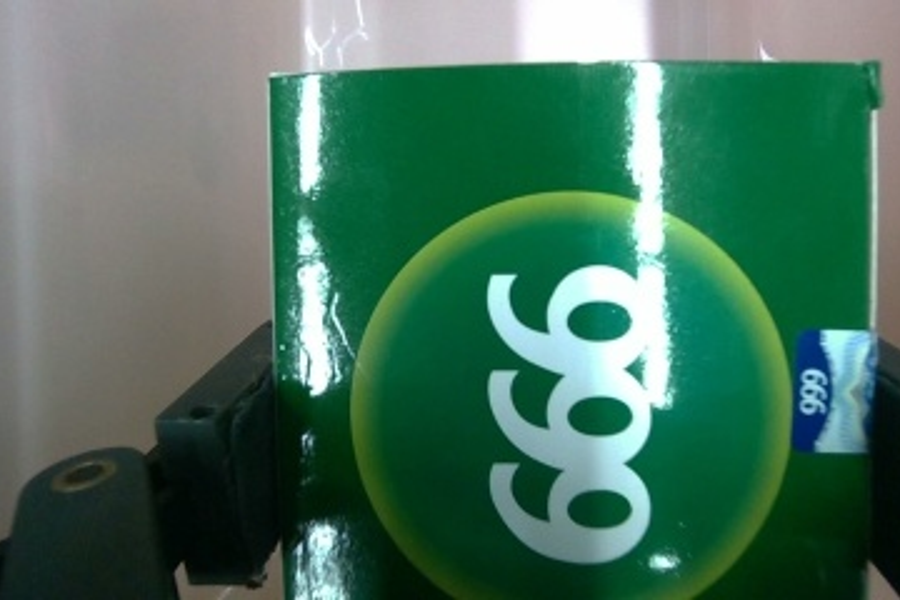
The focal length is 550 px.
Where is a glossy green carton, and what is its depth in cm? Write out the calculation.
Position in the image: (573, 233)
Edge pixels: (276, 331), (868, 331)
Apparent size = 868 - 276 = 592 px
Real size ≈ 7.5 cm
Depth = focal length × real size / apparent size = 550 × 7.5 / 592 = 7.0 cm
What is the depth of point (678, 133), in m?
0.066
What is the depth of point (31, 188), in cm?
19.1
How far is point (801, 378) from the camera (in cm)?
6.8
